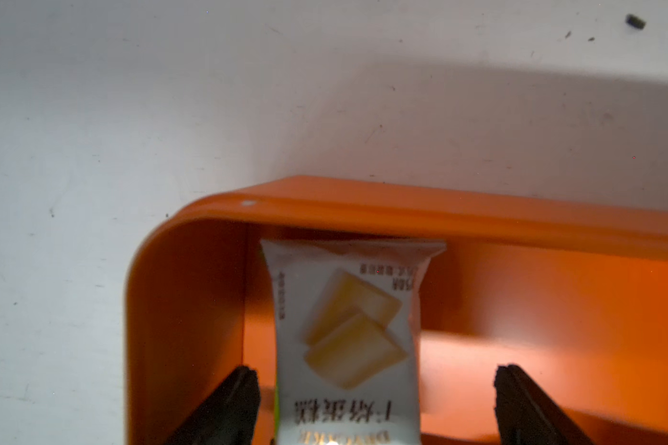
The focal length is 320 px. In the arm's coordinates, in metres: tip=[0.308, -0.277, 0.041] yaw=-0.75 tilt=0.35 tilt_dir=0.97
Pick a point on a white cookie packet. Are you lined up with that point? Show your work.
White cookie packet: at (346, 347)
Spot straight below the gripper: (378, 378)
Error right in the image ≈ -0.009 m
Error up in the image ≈ 0.012 m
Image right, in the arm's axes = (cos(yaw), sin(yaw)) = (cos(-0.75), sin(-0.75)) = (0.732, -0.682)
Image up, in the arm's axes = (-sin(yaw), cos(yaw)) = (0.682, 0.732)
Move = error right × image right + error up × image up = -0.009 × (0.732, -0.682) + 0.012 × (0.682, 0.732) = (0.002, 0.015) m
Goal = tip + move = (0.308, -0.277) + (0.002, 0.015) = (0.310, -0.262) m
Length of the move = √(0.002² + 0.015²) = 0.015 m
Lined up (within 0.02 m)? 0.015 < 0.02, so yes
